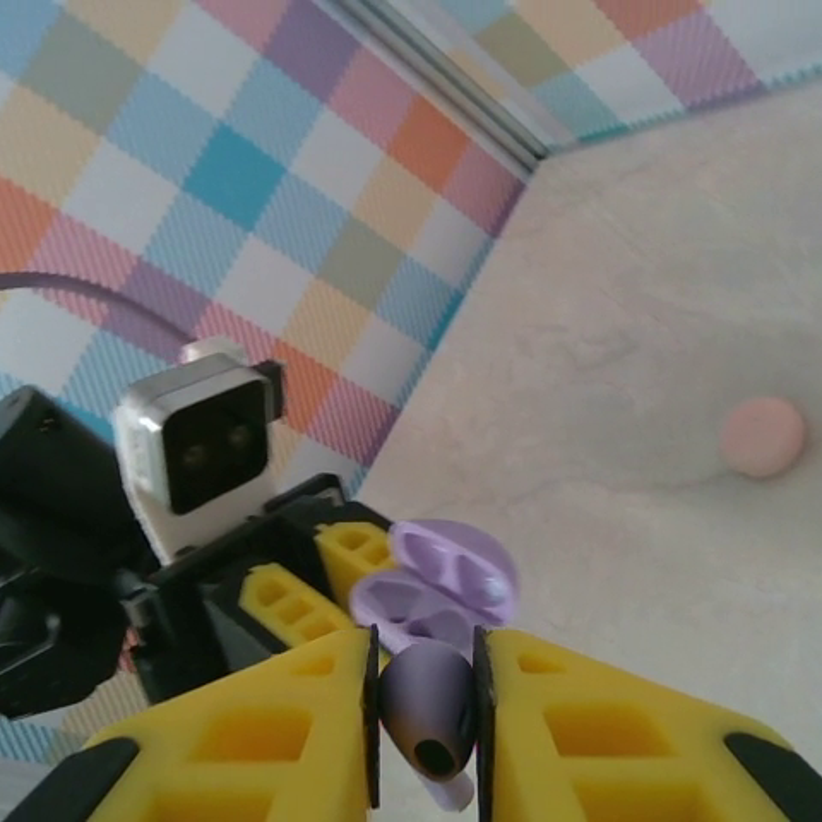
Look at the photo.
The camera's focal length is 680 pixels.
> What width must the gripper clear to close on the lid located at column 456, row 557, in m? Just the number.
0.021
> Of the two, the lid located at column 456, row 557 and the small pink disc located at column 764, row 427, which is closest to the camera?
lid
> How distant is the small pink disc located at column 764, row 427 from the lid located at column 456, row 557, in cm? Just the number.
27.2
